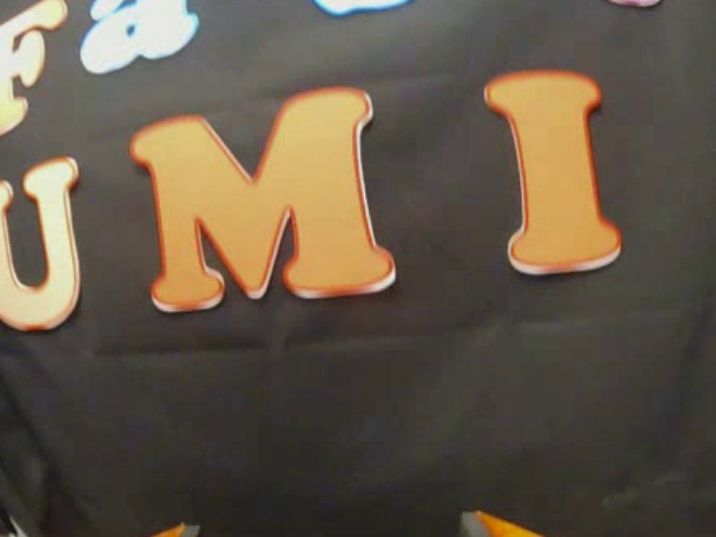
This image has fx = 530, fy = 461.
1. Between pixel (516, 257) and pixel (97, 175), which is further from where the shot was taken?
pixel (97, 175)
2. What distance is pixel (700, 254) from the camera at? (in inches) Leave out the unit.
27.0
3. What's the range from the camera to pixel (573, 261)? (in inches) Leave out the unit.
28.1
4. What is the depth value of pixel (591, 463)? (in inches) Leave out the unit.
28.6
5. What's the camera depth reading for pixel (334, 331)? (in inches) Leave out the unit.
30.8
